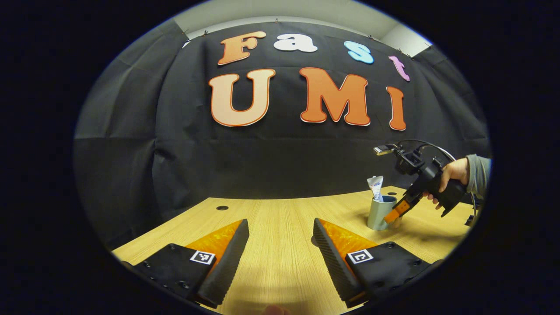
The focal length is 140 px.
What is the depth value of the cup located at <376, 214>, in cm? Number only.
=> 31.5
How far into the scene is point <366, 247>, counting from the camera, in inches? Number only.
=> 2.8
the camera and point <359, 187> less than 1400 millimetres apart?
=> Yes.
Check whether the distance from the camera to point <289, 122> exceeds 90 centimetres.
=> No.
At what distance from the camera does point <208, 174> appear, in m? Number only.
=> 0.639
